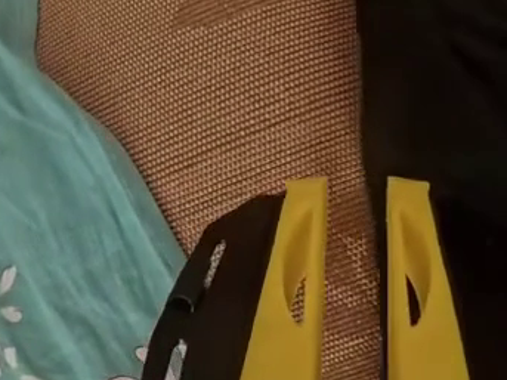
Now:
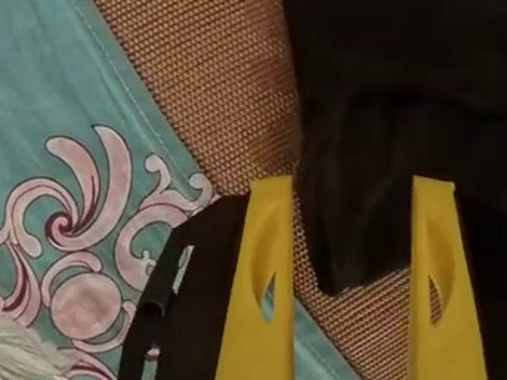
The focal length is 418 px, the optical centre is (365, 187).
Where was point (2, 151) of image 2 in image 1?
[98, 352]
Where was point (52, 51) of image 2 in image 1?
[139, 276]
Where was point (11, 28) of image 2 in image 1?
[101, 248]
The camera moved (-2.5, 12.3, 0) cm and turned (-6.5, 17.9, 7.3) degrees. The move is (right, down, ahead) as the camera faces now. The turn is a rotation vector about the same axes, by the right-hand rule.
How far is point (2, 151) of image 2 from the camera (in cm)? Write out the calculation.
In image 1: (98, 352)
Lens distortion: too large to triangulate
Estimated depth: about 17.1 cm
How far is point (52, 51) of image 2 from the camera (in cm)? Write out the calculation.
In image 1: (139, 276)
Lens distortion: too large to triangulate
Estimated depth: about 17.9 cm
